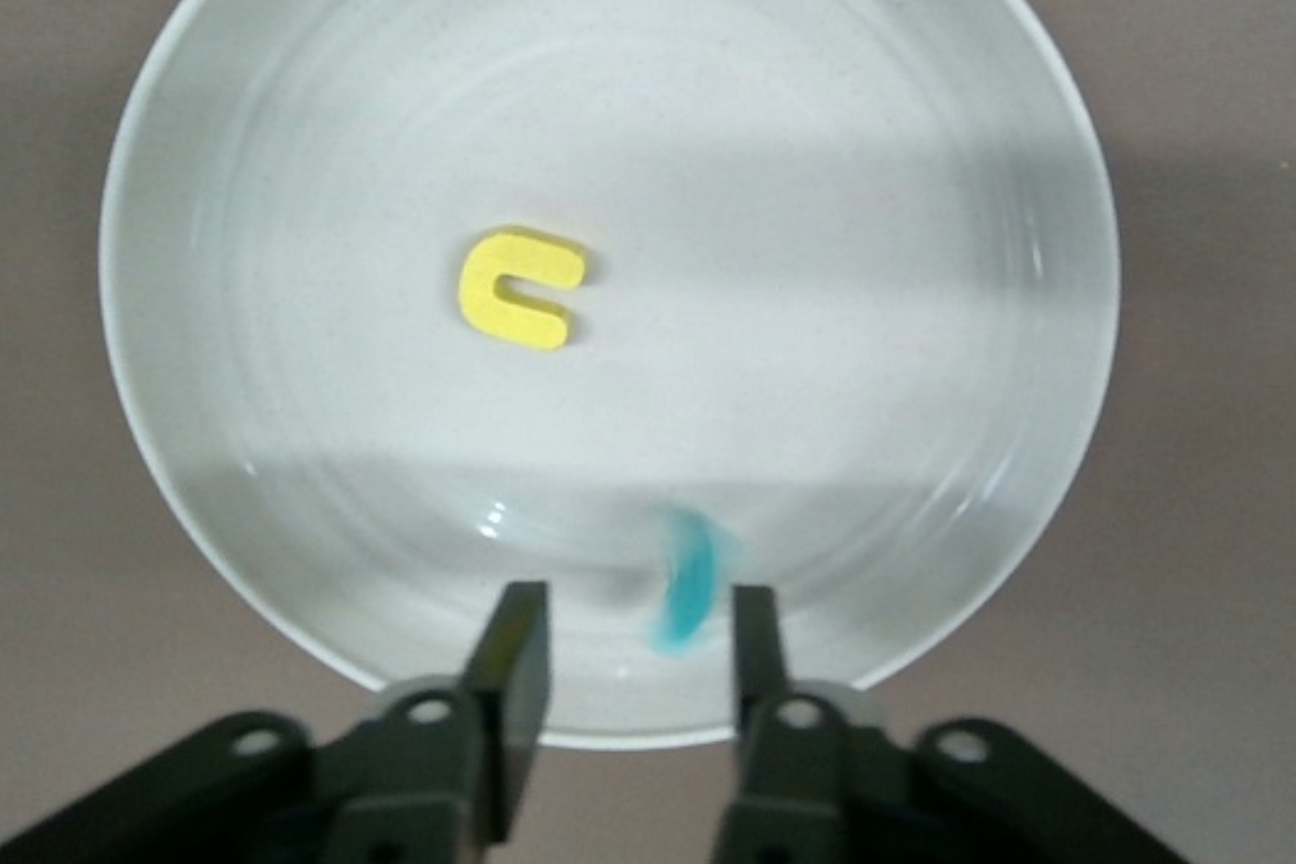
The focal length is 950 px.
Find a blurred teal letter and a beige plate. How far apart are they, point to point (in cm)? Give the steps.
Blurred teal letter: pixel (688, 575), depth ≈ 22.3 cm
Beige plate: pixel (774, 74), depth ≈ 19.1 cm
Offset in the image plane ≈ 11.1 cm
Depth offset = 22.3 - 19.1 = 3.2 cm
Straight-line distance = sqrt(offset in the image plane^2 + depth offset^2) = sqrt(11.1^2 + 3.2^2) = 11.6 cm
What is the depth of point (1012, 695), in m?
0.245
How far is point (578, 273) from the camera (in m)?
0.200
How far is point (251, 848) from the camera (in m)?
0.102
